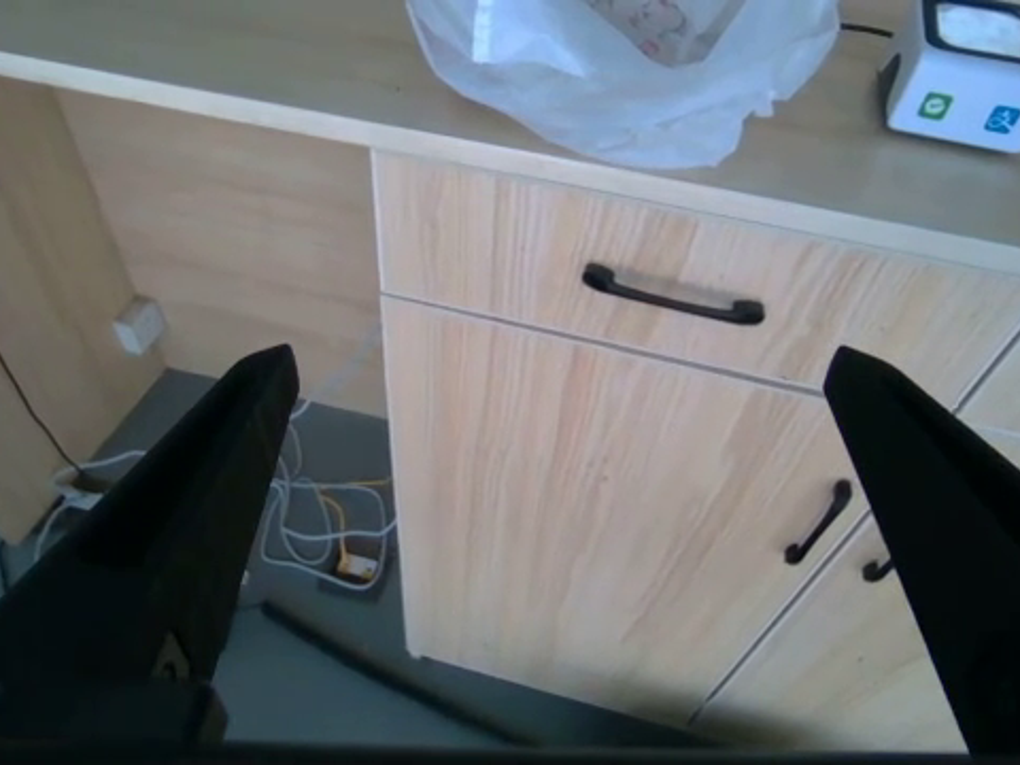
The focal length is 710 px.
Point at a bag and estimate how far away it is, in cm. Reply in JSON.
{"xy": [636, 77], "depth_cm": 38.5}
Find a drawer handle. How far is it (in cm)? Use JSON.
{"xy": [744, 315], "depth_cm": 49.0}
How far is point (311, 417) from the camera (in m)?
1.450
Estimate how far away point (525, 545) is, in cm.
80.1
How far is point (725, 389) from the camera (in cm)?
56.1
